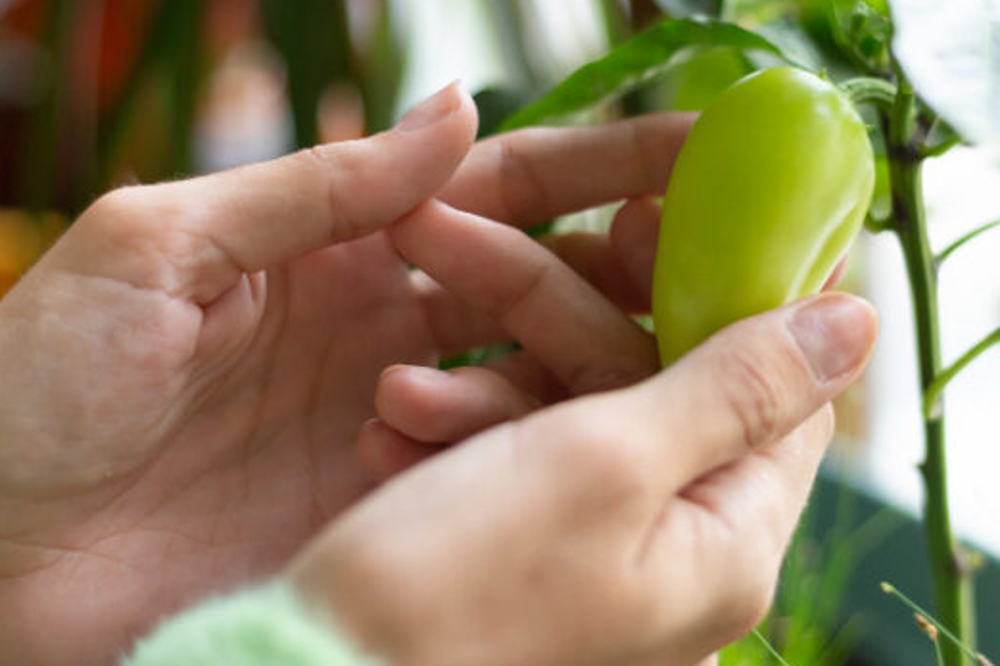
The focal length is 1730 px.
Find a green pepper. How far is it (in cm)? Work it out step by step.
Position in the image: (759, 202)
Edges: (663, 359), (828, 83)
Span in the image = sqrt((828 - 663)^2 + (359 - 83)^2) = 322 px
Physical span ≈ 7.8 cm
Distance = focal length * physical span / span in the image = 1730 * 7.8 / 322 = 41.9 cm
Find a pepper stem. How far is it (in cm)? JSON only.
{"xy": [935, 446], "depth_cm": 47.3}
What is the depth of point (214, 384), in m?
0.526
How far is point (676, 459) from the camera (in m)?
0.393
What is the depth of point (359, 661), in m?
0.363
